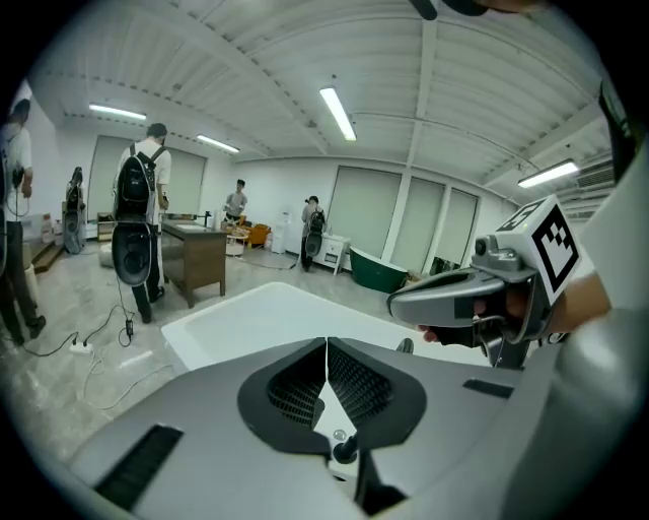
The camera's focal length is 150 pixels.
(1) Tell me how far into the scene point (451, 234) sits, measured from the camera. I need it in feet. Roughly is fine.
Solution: 9 feet
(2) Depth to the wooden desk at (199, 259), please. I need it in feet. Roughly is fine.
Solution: 4 feet
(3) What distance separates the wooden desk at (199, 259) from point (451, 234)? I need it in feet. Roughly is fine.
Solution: 14 feet
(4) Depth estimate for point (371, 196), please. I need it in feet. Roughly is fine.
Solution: 11 feet
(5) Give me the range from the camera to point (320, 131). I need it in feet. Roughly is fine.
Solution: 8 feet
